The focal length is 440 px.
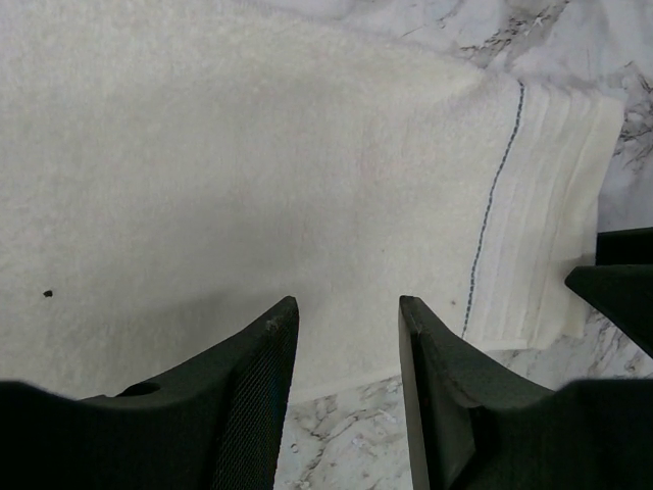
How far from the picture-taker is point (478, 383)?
0.241 ft

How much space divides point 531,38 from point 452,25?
0.191ft

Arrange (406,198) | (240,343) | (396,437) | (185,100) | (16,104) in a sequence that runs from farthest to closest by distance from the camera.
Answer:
(396,437) > (406,198) > (185,100) > (16,104) > (240,343)

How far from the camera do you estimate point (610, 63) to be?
0.273 meters

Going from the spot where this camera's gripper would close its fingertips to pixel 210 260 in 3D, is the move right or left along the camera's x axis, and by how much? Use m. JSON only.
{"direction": "left", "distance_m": 0.051}

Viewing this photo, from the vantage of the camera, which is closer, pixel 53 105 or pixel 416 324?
pixel 416 324

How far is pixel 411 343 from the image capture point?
110 millimetres

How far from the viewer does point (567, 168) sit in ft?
0.772

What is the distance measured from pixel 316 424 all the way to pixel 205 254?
10.9 cm

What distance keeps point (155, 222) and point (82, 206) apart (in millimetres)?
22

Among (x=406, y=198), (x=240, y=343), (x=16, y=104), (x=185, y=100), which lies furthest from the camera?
(x=406, y=198)

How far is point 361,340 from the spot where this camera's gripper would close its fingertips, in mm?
65

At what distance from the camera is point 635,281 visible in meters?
0.206

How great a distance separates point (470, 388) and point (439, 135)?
14.9 centimetres

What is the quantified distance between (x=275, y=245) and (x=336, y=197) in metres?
0.032

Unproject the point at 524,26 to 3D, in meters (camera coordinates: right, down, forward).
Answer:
(0.110, -0.121, 0.235)

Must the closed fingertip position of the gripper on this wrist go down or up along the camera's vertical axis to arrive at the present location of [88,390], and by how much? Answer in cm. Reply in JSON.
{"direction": "down", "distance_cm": 2.9}

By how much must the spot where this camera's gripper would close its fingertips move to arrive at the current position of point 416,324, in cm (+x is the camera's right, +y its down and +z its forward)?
(1.6, 0.0, -3.6)

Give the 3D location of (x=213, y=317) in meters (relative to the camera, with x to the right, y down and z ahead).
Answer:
(-0.043, 0.028, 0.176)

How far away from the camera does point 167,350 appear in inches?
6.66

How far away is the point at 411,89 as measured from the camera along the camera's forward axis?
18.9 centimetres

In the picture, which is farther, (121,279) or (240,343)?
(121,279)

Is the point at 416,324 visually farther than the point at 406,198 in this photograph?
No

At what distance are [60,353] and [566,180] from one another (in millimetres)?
248

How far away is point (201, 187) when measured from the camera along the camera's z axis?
165mm

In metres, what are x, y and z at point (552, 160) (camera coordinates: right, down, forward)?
(0.122, -0.046, 0.229)

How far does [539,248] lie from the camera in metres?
0.245
